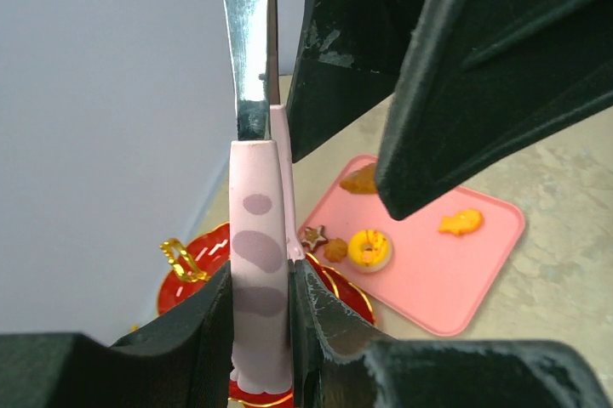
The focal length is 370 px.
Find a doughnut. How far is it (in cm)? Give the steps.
Location: (369, 246)
Endpoints: (347, 251), (392, 251)
Size in pixels = 392 − 347 = 45 px
Physical size ≈ 6.7 cm
Depth = focal length × physical size ÷ size in pixels = 370 × 6.7 ÷ 45 = 55.1 cm
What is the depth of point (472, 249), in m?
0.522
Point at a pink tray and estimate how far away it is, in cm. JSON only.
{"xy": [434, 280], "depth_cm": 52.3}
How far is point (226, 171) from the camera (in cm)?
83.9
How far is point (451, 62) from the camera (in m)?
0.077
